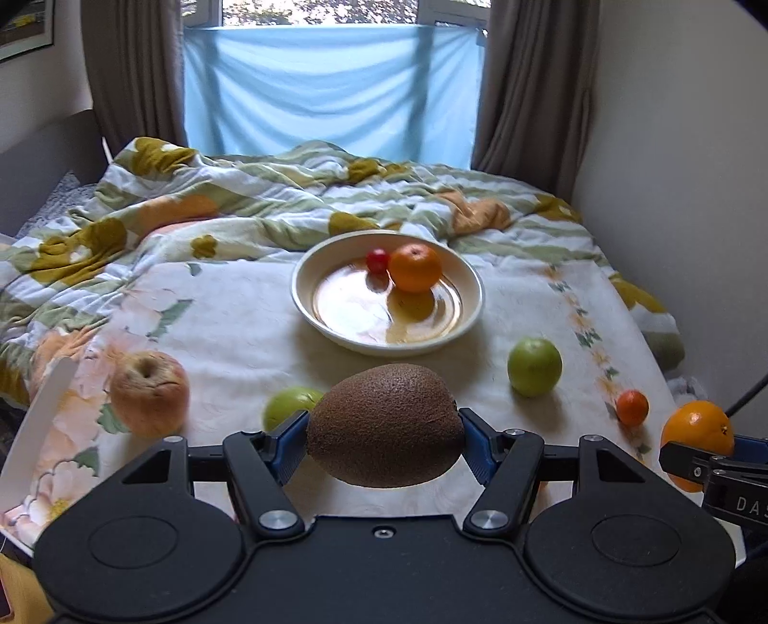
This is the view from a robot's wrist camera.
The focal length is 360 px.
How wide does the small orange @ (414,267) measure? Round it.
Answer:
6cm.
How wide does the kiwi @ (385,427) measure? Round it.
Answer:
6cm.
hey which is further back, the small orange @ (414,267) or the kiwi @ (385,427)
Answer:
The small orange.
